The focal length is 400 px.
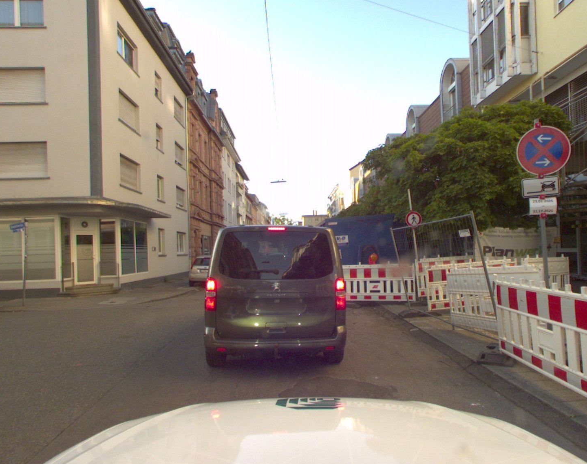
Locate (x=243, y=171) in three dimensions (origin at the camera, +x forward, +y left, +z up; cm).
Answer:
(5406, 669, 811)

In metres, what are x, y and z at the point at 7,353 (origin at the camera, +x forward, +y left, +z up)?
(6.50, 4.68, -1.96)

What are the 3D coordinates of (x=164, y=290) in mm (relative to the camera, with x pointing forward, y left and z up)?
(16713, 5449, -2451)

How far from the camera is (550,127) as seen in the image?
487 centimetres

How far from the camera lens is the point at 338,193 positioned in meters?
72.1

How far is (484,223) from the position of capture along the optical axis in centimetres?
979

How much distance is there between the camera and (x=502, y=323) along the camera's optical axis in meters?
4.91

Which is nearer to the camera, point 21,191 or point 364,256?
point 364,256

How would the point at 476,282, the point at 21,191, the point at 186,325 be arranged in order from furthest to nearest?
the point at 21,191 → the point at 186,325 → the point at 476,282

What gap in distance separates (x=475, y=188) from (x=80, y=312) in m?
11.1

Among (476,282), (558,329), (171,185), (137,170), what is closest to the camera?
(558,329)

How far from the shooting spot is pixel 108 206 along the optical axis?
15.2m

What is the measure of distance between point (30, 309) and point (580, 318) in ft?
44.7

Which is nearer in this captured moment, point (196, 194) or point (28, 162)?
point (28, 162)

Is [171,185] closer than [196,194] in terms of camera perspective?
Yes

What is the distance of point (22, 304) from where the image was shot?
13.2 meters

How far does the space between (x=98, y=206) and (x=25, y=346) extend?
8559 mm

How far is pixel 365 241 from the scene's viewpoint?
40.7 ft

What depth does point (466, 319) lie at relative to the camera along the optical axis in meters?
6.60

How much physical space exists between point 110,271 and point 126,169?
4577mm

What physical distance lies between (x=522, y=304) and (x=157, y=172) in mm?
19900

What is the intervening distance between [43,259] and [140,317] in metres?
7.46

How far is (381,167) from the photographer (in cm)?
1247
